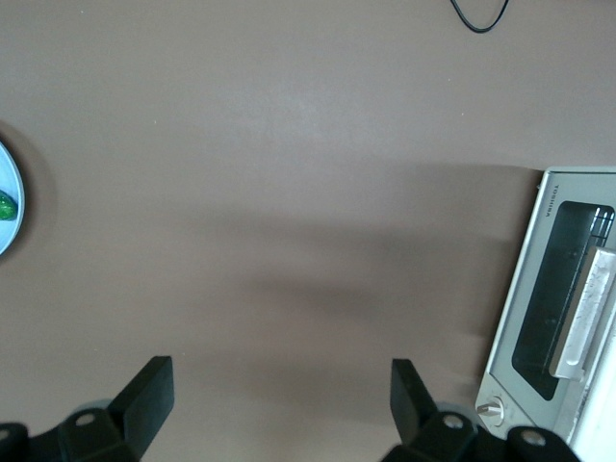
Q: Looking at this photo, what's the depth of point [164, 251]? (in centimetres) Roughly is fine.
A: 53 cm
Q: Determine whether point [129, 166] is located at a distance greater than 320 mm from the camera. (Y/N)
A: Y
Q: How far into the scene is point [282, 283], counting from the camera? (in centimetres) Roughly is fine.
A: 54 cm
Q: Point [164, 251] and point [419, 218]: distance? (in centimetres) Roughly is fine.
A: 37 cm
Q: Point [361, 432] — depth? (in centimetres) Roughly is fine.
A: 58 cm
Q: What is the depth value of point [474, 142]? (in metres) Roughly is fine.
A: 0.51 m
